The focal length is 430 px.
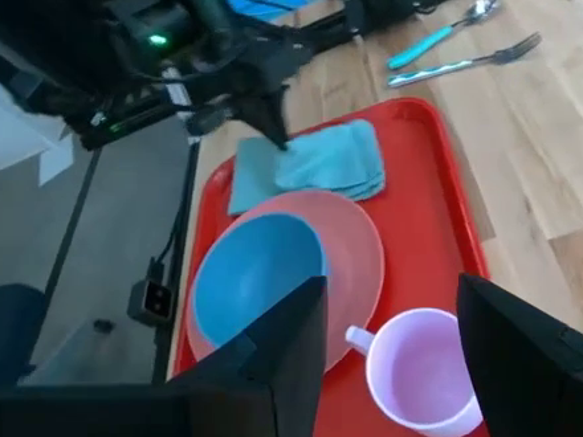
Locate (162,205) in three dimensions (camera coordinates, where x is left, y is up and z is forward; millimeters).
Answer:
(624, 62, 2213)

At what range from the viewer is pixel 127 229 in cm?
223.6

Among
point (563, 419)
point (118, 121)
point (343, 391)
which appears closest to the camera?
point (563, 419)

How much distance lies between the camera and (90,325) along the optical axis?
6.302 ft

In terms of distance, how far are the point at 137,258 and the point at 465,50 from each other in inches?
71.58

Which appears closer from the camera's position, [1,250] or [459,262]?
[459,262]

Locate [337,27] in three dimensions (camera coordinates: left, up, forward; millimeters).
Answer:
(-81, 333, 741)

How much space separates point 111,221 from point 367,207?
2.089 m

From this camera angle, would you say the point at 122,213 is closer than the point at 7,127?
Yes

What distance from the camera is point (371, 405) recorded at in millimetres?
379

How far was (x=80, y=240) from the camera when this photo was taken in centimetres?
238.6

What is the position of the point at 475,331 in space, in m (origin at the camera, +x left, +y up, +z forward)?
(-0.039, -0.024, 0.086)

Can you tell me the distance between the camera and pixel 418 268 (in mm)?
433

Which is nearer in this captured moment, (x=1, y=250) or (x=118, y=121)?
(x=118, y=121)

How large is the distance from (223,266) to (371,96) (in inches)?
13.20

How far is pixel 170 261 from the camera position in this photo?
0.613 m

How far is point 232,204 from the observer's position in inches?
24.14

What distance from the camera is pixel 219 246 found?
47.7 cm

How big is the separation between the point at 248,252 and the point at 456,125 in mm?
298

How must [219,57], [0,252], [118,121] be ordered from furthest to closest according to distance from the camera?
[0,252] → [118,121] → [219,57]

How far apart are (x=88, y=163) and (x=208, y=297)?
2660 millimetres

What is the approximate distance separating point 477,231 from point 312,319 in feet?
1.288

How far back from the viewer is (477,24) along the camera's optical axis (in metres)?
0.602
